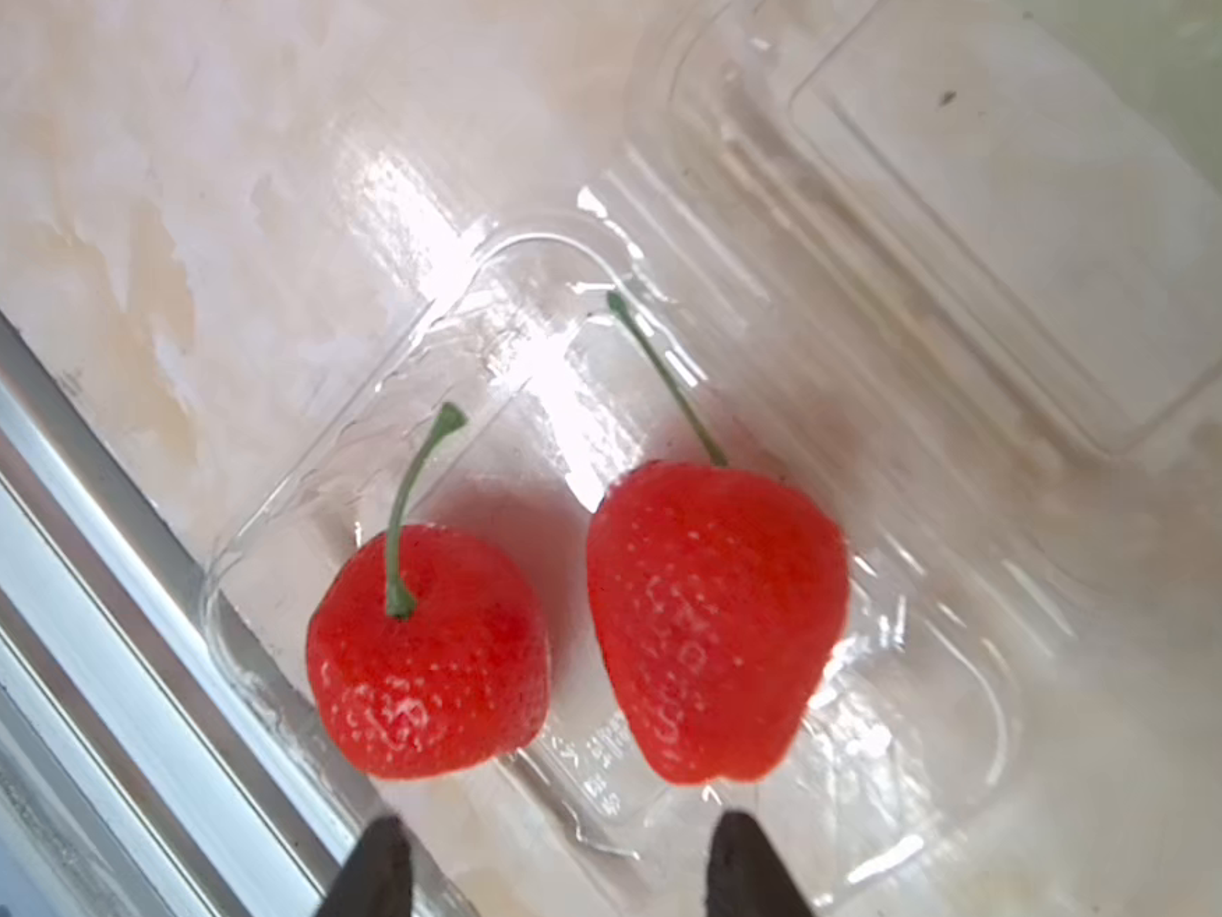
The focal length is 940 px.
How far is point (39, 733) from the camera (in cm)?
21.8
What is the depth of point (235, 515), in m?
0.188
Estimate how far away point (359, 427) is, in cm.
17.6
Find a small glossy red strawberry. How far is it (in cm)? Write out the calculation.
Pixel: (426, 627)
Opposite edges: (307, 645), (511, 564)
Size in the image = √((511 - 307)² + (645 - 564)²) = 219 px
True size ≈ 3.5 cm
Distance = focal length · true size / size in the image = 940 · 3.5 / 219 = 15.0 cm
